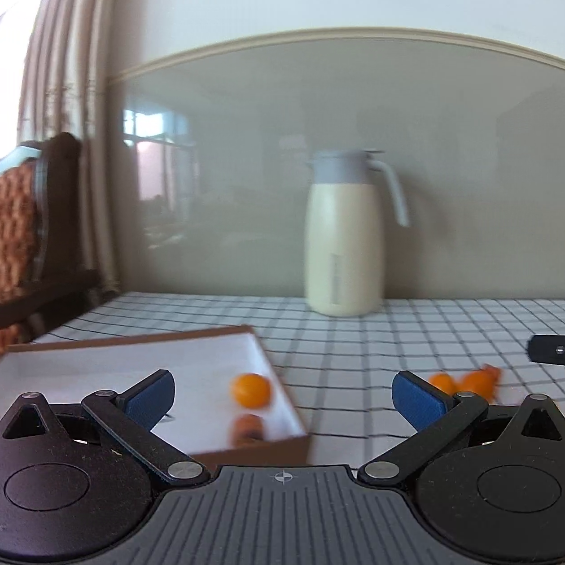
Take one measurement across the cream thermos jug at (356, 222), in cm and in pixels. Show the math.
Actual size ≈ 26.7 cm
Opposite edges: (353, 315), (359, 149)
Size in pixels = √((359 − 353)² + (315 − 149)²) = 166 px
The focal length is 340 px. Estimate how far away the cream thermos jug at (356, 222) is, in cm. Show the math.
Depth = focal length × actual size / size in pixels = 340 × 26.7 / 166 = 54.7 cm
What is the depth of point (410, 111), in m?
0.56
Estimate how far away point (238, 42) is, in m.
0.58
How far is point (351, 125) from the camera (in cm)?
58.9
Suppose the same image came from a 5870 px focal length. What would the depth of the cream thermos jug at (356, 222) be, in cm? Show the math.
Depth = focal length × actual size / size in pixels = 5870 × 26.7 / 166 = 944.2 cm
